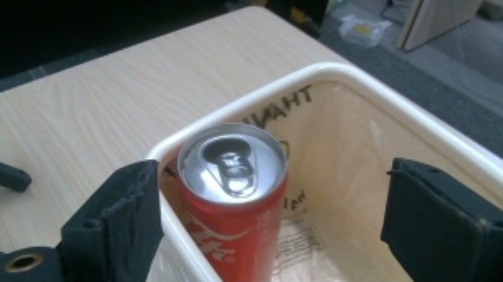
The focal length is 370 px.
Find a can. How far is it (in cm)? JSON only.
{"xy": [230, 156], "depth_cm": 18.6}
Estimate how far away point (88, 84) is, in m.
0.451
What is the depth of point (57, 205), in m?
0.339
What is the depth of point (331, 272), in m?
0.297
